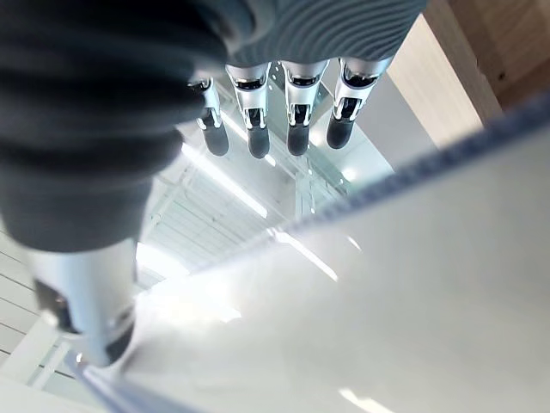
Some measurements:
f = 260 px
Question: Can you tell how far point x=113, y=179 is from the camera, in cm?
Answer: 6.3 cm, roughly.

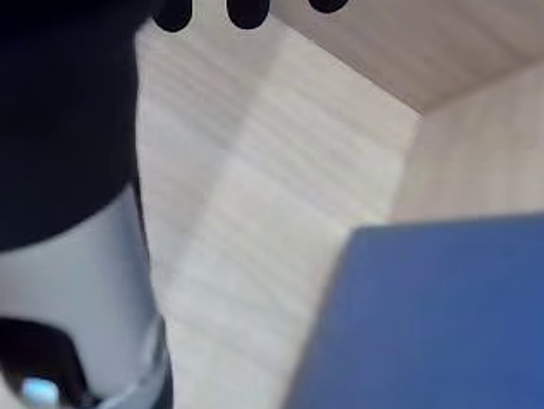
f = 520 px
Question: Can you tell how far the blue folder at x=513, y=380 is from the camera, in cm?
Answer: 24.1 cm, roughly.

